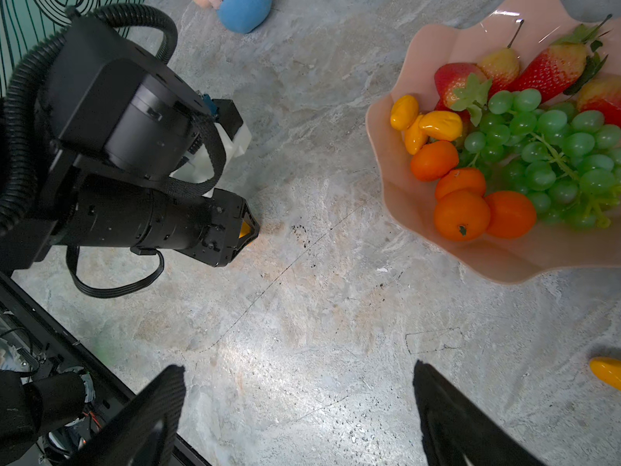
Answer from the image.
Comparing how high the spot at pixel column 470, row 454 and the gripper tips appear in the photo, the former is lower.
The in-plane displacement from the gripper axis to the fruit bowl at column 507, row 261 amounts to 18.1 centimetres right and 3.6 centimetres down.
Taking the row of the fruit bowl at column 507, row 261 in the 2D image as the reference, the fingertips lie below it.
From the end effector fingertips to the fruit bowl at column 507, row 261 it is 22.3 centimetres.
